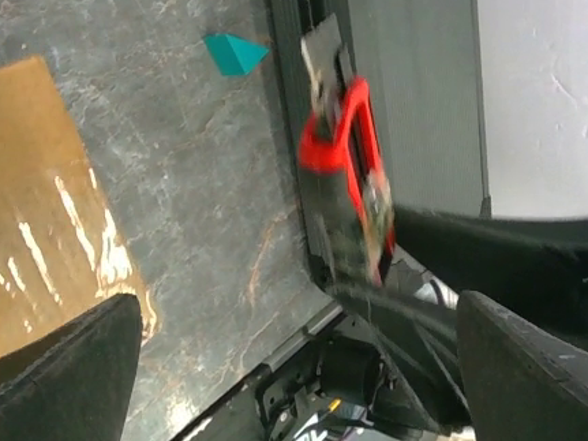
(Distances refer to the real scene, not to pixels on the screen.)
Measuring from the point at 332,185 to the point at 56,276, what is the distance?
9.9 centimetres

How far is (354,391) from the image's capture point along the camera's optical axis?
555 millimetres

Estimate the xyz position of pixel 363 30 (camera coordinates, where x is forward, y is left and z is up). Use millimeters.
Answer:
(449, -53, 144)

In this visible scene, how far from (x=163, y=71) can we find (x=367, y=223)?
0.269 m

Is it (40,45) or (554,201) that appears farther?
(554,201)

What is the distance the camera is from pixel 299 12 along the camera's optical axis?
1.557ft

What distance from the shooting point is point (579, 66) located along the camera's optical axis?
634 mm

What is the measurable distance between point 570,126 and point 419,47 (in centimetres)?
26.2

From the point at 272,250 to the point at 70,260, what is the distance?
336mm

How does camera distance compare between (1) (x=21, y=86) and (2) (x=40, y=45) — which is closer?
(1) (x=21, y=86)

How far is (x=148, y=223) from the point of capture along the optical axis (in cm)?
42.4

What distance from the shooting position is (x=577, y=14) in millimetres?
615

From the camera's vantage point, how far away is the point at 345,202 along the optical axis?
0.628 feet

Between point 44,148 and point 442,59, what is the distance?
42.7 centimetres

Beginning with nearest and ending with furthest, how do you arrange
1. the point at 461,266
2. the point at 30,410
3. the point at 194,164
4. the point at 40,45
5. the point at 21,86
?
the point at 30,410 < the point at 21,86 < the point at 461,266 < the point at 40,45 < the point at 194,164

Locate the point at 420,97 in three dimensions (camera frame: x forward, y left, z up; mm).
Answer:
(514, -111, 107)

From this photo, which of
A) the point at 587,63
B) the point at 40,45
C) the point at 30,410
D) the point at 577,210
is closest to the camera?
the point at 30,410

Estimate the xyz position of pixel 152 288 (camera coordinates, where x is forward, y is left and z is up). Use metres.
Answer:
(0.431, 0.103, -0.050)

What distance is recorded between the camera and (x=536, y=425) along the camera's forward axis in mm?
95

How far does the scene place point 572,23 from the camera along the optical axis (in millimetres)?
621

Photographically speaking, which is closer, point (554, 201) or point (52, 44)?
point (52, 44)

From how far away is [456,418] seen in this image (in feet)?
0.793

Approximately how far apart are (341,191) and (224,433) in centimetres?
37.6
